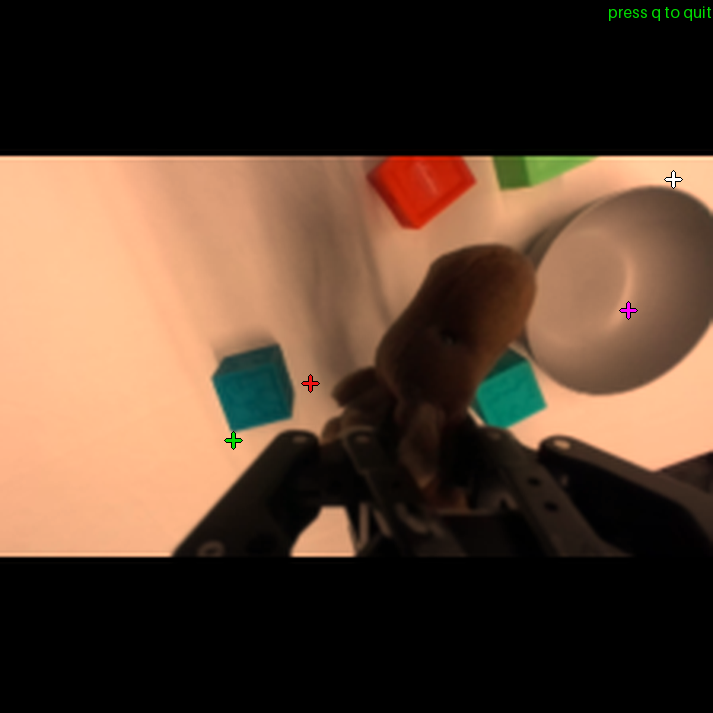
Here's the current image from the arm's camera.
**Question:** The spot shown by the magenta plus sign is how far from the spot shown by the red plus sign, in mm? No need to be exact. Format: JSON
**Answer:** {"value_mm": 321}

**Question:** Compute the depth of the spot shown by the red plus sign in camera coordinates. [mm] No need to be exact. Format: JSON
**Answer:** {"value_mm": 387}

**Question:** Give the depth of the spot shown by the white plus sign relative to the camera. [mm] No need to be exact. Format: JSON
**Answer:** {"value_mm": 352}

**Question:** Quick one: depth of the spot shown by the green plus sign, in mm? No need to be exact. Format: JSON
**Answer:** {"value_mm": 401}

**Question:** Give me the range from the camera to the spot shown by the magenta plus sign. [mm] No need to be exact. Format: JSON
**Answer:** {"value_mm": 376}

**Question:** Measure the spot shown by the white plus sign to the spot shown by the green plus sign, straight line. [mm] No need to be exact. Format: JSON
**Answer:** {"value_mm": 489}

